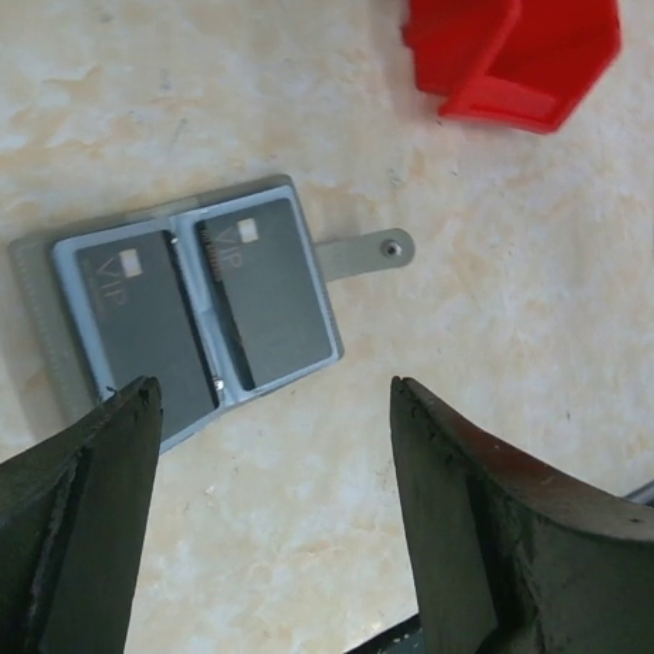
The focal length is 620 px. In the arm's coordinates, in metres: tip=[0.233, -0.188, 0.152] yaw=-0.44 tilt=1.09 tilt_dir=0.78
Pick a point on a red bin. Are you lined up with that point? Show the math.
Red bin: pixel (470, 36)
Spot straight below the gripper: (94, 390)
Gap right in the picture ≈ 0.191 m
Gap up in the picture ≈ 0.202 m
Picture right, in the arm's axes = (cos(yaw), sin(yaw)) = (cos(-0.44), sin(-0.44)) = (0.905, -0.426)
Picture up, in the arm's axes = (-sin(yaw), cos(yaw)) = (0.426, 0.905)
Move = gap right × picture right + gap up × picture up = 0.191 × (0.905, -0.426) + 0.202 × (0.426, 0.905) = (0.259, 0.101) m
Goal = tip + move = (0.233, -0.188) + (0.259, 0.101) = (0.492, -0.087) m
Length of the move = √(0.259² + 0.101²) = 0.278 m
Lined up (within 0.02 m)? 0.278 ≥ 0.02, so no
